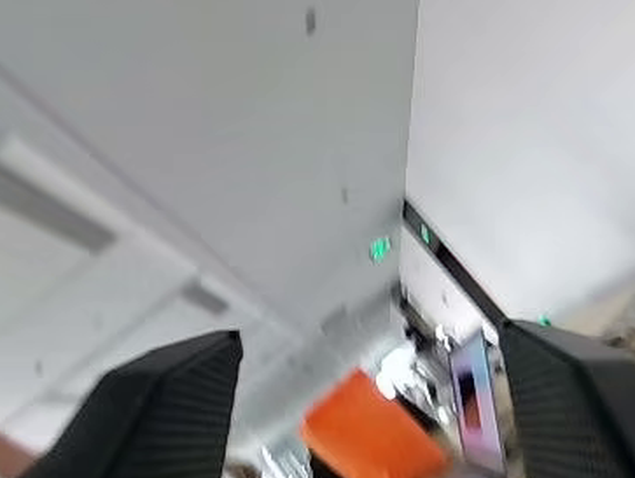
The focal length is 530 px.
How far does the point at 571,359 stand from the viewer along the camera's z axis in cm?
7.0

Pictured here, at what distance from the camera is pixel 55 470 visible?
0.058 meters

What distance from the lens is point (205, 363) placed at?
0.275ft

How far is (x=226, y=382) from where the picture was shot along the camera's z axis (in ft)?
0.307

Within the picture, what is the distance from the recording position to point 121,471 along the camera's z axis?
0.059 m

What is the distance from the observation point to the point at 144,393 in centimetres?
6.8
